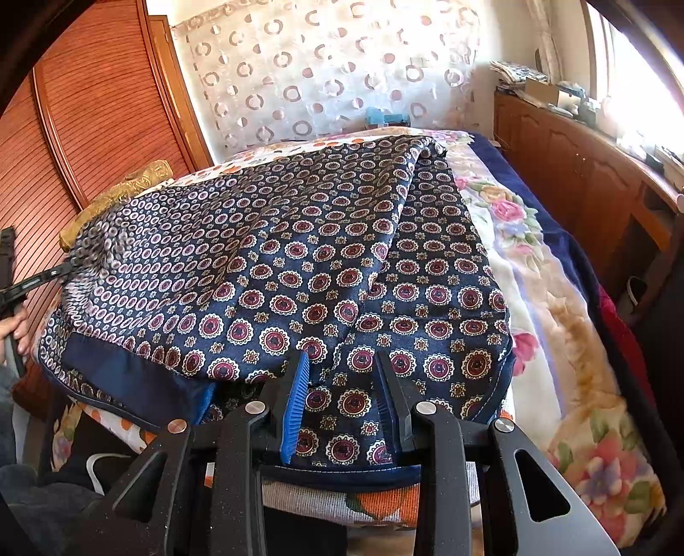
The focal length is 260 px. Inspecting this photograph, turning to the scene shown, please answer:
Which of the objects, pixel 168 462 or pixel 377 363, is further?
pixel 377 363

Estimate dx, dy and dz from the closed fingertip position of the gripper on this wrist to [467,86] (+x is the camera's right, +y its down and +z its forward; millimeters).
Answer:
(927, -1527, 1202)

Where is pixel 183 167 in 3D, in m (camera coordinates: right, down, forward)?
(-0.818, -0.667, 1.134)

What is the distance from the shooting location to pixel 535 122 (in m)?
0.98

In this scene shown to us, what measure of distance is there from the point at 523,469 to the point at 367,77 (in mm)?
2141

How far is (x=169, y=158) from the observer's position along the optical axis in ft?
3.34

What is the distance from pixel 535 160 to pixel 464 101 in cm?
74.2

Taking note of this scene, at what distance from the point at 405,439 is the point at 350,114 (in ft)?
7.05

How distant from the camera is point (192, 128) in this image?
169.6 centimetres

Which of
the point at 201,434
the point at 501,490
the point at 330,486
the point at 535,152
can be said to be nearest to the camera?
the point at 501,490

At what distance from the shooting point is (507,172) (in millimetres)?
873

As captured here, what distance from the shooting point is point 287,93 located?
1.60 meters

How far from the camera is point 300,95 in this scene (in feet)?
5.27

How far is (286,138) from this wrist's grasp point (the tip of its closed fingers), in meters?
2.22

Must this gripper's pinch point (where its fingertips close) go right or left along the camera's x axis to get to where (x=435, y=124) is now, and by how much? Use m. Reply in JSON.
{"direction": "right", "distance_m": 0.723}

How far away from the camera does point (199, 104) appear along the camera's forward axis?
1635 millimetres

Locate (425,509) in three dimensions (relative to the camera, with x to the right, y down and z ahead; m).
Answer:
(0.019, 0.047, 0.043)

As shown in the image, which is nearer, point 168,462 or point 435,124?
point 168,462

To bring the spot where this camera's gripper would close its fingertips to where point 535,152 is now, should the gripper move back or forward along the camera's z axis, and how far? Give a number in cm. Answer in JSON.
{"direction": "forward", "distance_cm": 94.6}

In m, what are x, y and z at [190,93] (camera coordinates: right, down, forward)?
(-1.254, -1.700, 1.538)

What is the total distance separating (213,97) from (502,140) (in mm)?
2272

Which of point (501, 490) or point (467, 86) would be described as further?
point (467, 86)

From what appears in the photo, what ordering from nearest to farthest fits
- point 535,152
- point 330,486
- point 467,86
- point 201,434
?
1. point 201,434
2. point 330,486
3. point 535,152
4. point 467,86

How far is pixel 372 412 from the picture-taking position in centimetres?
11.5

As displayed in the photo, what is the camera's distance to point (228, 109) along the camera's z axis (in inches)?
66.55

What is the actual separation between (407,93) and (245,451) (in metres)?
2.13

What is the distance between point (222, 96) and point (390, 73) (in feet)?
4.34
